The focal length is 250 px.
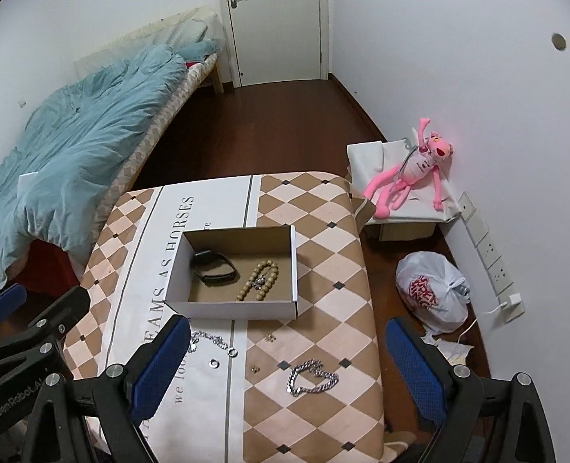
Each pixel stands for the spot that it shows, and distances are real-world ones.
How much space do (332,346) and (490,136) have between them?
0.717m

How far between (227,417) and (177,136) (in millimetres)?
1819

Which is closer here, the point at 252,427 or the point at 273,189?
the point at 252,427

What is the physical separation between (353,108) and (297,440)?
77.74 inches

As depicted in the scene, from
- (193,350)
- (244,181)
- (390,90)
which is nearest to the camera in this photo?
(193,350)

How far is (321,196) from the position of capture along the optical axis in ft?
1.643

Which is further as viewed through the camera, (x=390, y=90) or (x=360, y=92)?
(x=360, y=92)

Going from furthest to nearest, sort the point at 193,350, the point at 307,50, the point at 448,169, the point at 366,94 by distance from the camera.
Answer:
the point at 307,50 → the point at 366,94 → the point at 448,169 → the point at 193,350

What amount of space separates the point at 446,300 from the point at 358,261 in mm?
433

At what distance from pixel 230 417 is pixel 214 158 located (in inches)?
54.09

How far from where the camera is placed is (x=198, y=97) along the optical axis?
213.4cm

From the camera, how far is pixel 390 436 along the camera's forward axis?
28.1cm

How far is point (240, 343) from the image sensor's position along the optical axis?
331 millimetres

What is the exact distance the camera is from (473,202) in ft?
2.115

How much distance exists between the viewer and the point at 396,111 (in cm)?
108.5

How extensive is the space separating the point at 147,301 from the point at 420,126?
975mm

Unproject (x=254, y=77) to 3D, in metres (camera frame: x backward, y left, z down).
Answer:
(-2.146, 0.300, -1.529)

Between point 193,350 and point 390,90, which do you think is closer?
point 193,350

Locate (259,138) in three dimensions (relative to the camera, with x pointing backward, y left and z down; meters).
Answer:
(-1.503, 0.162, -0.587)

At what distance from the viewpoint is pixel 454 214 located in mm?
744

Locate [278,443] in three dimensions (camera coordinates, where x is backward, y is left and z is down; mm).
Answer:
(-238, 9, 270)

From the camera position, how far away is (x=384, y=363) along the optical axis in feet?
2.200

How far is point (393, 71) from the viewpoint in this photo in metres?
0.981
